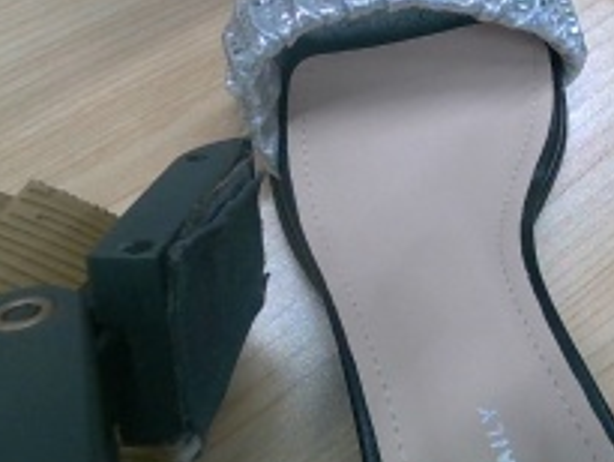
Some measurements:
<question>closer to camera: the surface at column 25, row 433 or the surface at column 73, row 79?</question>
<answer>Going with the surface at column 25, row 433.</answer>
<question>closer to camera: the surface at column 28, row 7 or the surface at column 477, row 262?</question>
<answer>Going with the surface at column 477, row 262.</answer>
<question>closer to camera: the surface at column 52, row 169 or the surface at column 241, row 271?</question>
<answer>Going with the surface at column 241, row 271.</answer>
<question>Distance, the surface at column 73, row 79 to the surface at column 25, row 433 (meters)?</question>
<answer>My estimate is 0.163 meters.</answer>
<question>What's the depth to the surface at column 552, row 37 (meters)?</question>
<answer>About 0.163 meters.</answer>
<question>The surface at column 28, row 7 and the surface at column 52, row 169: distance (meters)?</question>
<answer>Roughly 0.058 meters in a straight line.</answer>
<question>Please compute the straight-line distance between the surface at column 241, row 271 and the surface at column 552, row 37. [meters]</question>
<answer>It comes to 0.114 meters.</answer>
